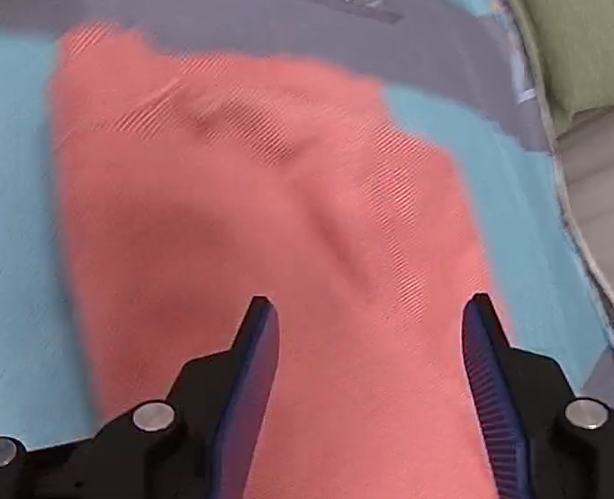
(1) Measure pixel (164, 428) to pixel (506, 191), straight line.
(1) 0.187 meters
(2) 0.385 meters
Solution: 2
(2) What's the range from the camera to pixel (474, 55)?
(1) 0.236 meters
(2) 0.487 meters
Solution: 2
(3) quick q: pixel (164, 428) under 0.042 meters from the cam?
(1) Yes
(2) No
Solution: 2
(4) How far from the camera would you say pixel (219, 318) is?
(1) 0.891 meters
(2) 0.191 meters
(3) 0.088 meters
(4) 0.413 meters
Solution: 2
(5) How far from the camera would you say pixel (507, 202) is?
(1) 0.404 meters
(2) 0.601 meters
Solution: 1
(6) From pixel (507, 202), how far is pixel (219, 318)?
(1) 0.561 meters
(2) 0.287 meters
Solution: 2
